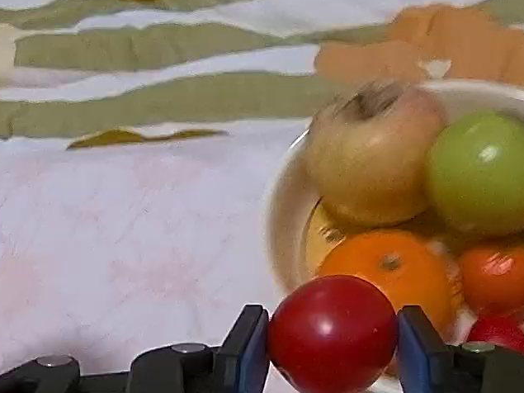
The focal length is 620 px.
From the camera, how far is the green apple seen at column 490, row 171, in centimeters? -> 24.5 cm.
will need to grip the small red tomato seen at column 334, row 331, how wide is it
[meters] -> 0.029 m.
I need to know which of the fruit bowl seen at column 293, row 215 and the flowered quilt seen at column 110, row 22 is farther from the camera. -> The flowered quilt.
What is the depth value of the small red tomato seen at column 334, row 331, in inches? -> 5.1 in.
